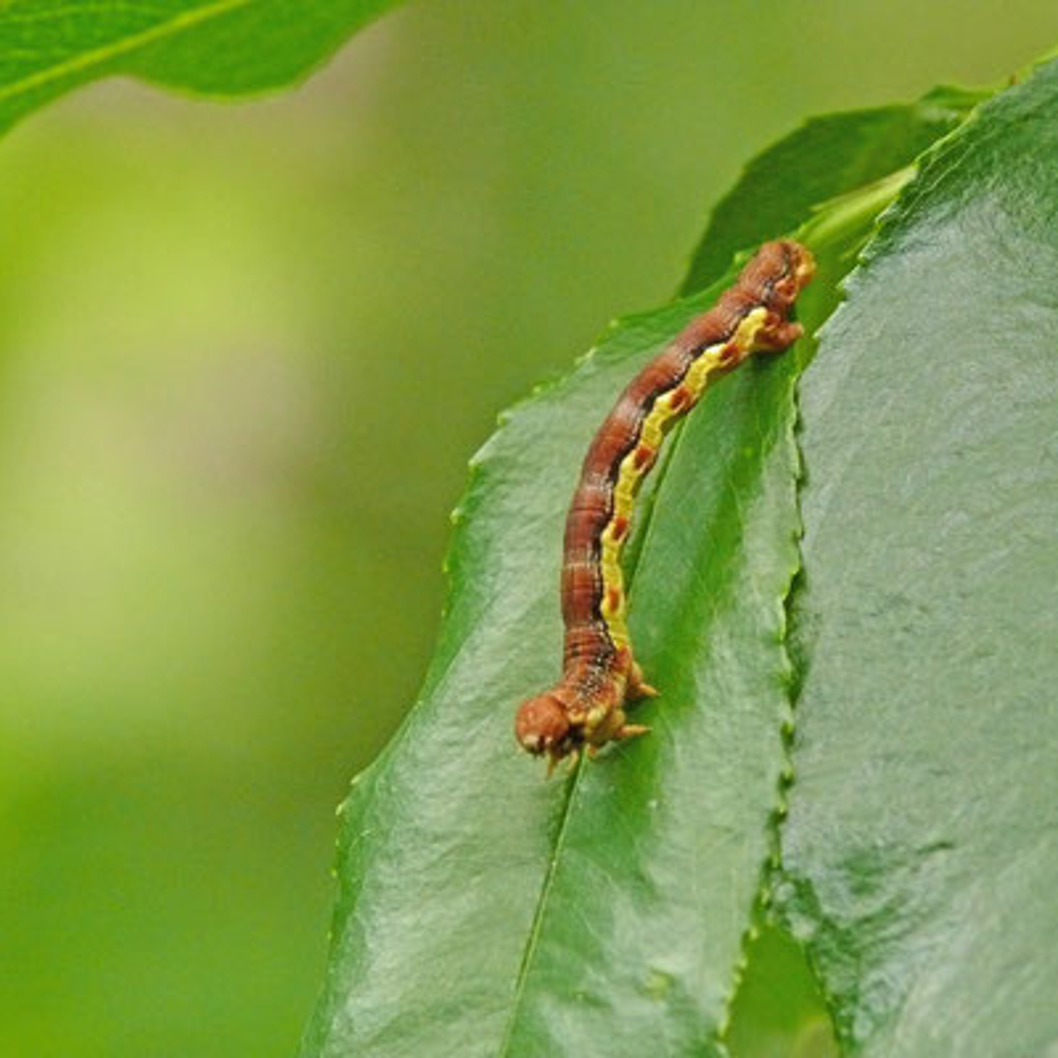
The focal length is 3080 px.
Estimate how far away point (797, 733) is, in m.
0.116
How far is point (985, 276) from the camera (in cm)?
12.2
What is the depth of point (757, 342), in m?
0.128
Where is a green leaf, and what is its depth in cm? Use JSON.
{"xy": [821, 170], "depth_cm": 14.7}
